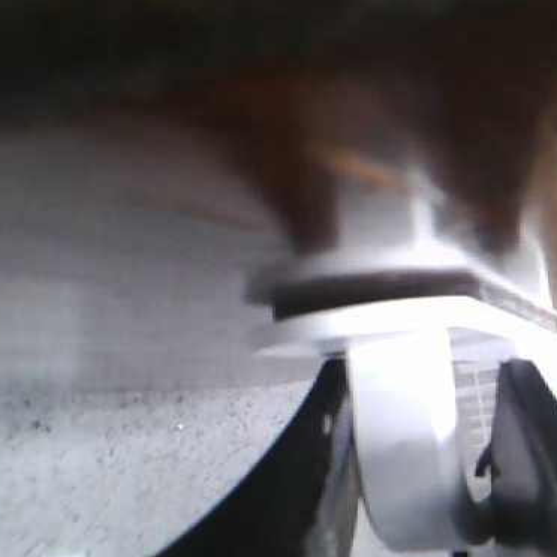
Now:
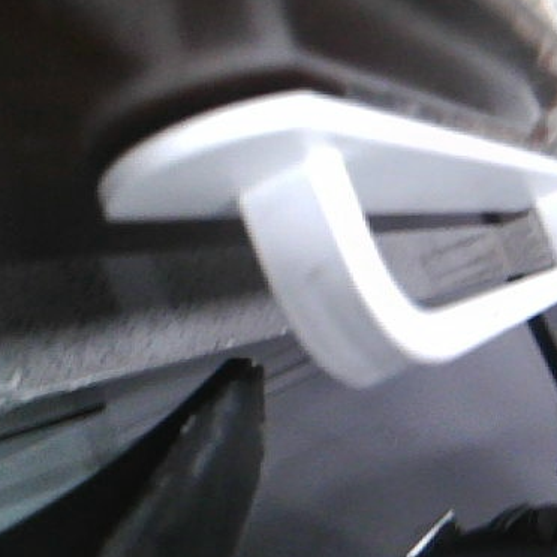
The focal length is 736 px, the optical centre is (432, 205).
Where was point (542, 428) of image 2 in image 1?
out of view
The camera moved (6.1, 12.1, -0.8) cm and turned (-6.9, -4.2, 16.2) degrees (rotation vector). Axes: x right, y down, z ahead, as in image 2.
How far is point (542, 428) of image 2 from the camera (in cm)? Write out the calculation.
Match in image 1: out of view, so can't triangulate
Estimated depth ≈ 67.7 cm
